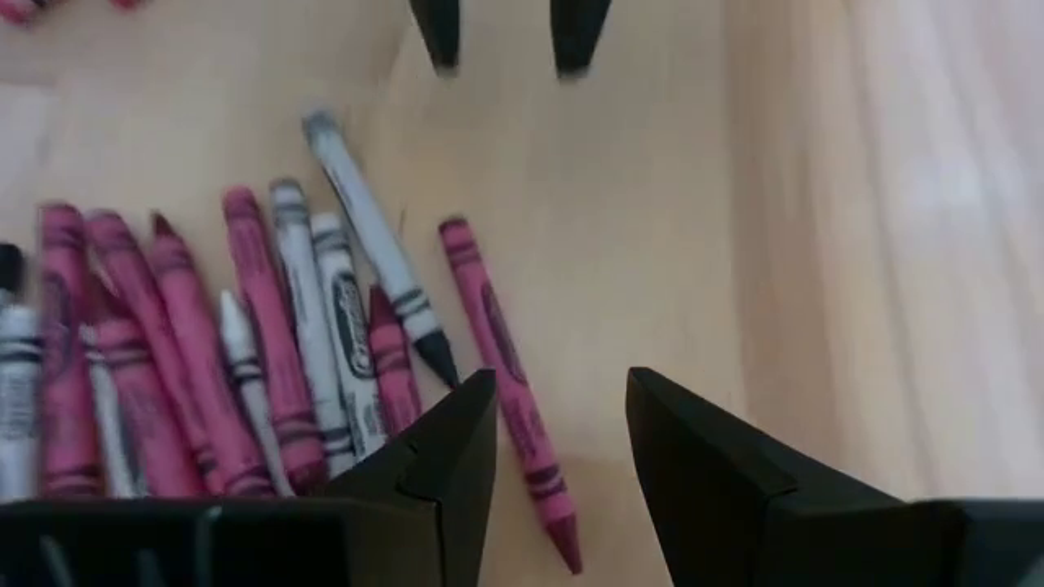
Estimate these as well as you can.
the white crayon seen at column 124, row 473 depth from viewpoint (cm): 11.2
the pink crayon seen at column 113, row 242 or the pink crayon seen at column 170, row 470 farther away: pink crayon seen at column 113, row 242
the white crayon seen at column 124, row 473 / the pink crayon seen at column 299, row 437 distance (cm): 3.7
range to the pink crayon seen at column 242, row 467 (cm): 11.2
